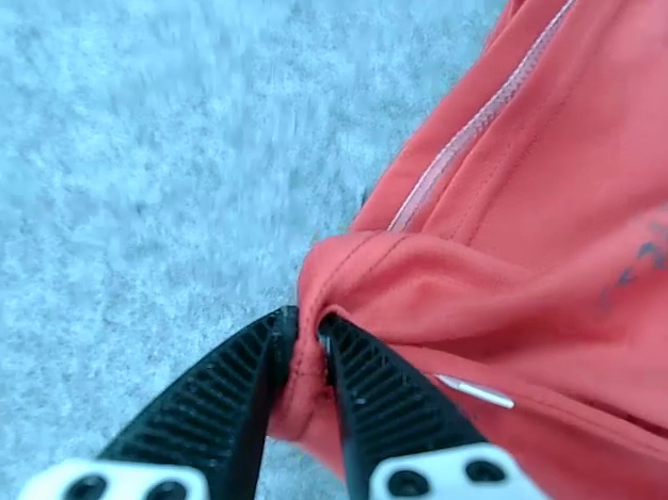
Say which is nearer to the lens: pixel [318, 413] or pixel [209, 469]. Should be pixel [209, 469].
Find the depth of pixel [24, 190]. Close to 15.4 cm.
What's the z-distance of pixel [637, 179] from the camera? It's roughly 15.1 cm from the lens.
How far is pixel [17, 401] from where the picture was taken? Close to 15.0 cm.
